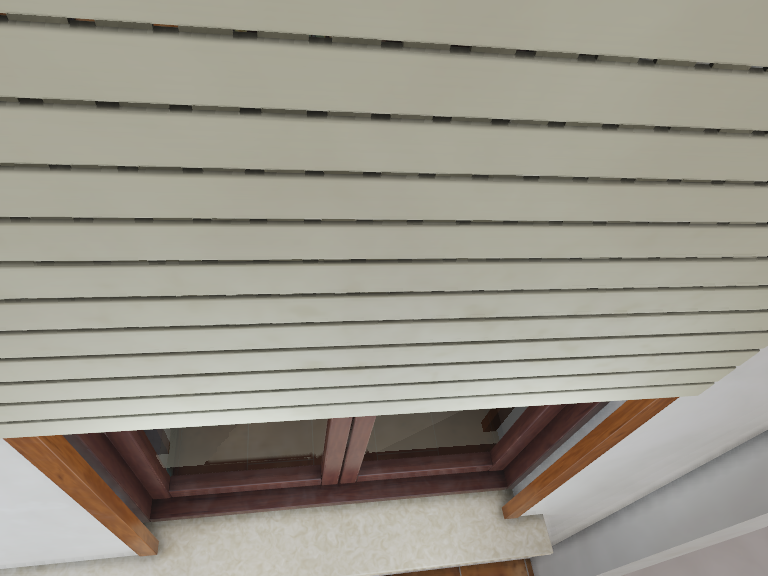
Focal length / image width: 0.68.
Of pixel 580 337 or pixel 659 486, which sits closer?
pixel 580 337

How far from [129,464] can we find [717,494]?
1.441m

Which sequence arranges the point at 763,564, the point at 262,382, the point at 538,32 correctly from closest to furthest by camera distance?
the point at 538,32 → the point at 262,382 → the point at 763,564

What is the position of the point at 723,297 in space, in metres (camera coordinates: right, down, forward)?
(0.400, 0.011, 0.626)

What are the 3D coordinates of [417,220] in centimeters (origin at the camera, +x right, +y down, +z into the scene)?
(2.9, -5.9, 46.1)

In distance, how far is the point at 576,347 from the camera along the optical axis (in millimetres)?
685

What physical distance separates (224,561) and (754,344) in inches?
53.28

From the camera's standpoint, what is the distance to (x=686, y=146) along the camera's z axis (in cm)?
42.2

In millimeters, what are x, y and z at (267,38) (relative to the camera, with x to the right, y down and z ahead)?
(-69, -148, 314)

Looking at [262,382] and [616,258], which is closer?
[616,258]

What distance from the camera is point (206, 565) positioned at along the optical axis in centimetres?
143.0

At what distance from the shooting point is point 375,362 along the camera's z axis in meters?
0.650

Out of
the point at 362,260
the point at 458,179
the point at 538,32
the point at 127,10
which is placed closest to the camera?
the point at 127,10

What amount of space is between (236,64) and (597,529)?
2006 mm

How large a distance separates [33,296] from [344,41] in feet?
1.182

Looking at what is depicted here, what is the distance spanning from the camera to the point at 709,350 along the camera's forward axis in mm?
743

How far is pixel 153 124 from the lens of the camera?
0.347m

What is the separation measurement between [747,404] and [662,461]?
1.104ft

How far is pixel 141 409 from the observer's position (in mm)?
675

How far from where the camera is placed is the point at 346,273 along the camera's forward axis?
19.70 inches

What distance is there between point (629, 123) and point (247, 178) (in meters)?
0.288

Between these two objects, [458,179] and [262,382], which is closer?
[458,179]

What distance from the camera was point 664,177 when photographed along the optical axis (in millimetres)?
448
